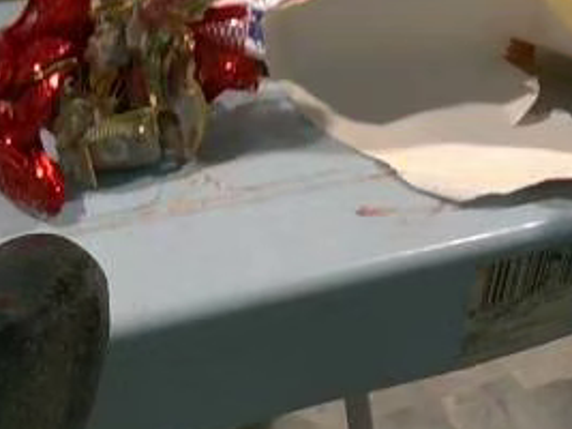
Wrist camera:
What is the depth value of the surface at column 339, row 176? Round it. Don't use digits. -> Twenty-two centimetres
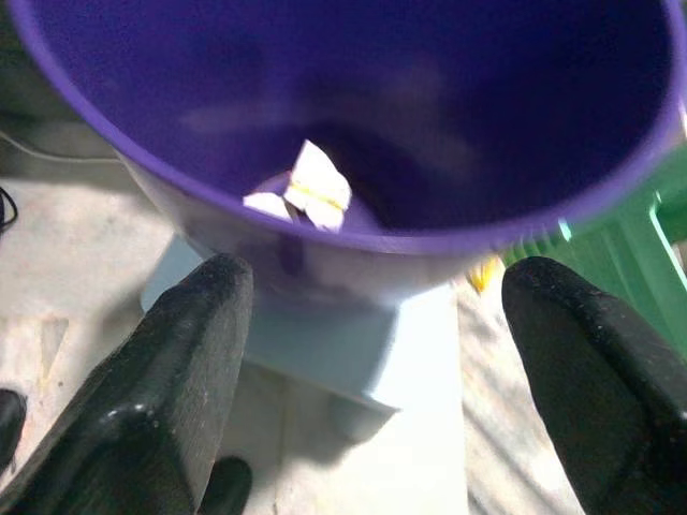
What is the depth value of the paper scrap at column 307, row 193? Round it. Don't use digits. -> Forty-four centimetres
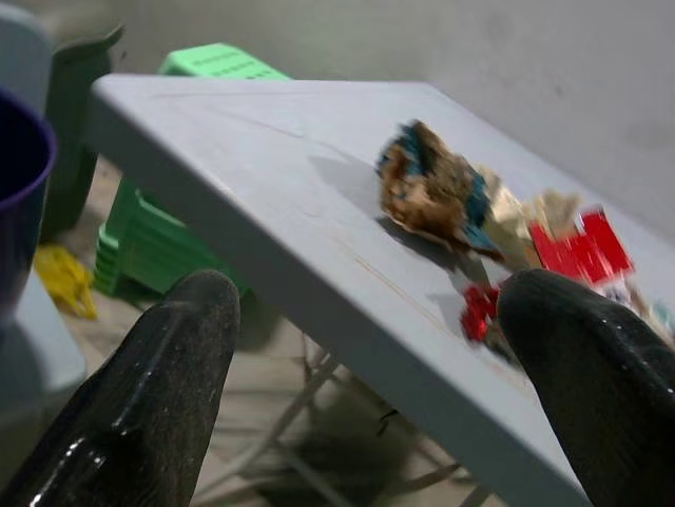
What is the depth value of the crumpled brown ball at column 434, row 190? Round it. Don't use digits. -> Thirty-three centimetres
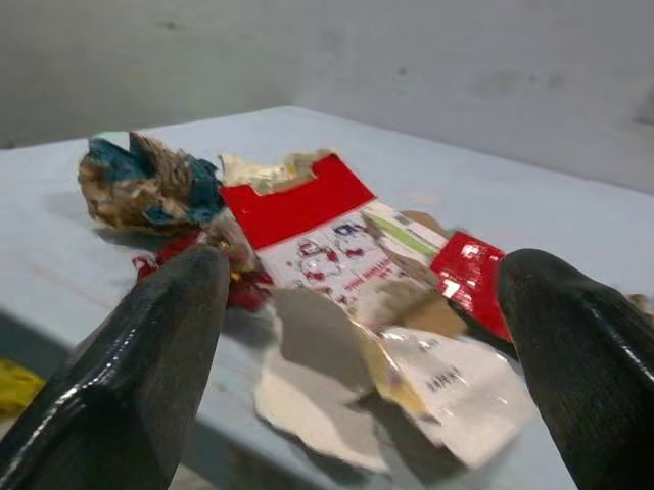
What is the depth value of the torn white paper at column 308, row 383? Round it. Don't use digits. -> Twenty-one centimetres
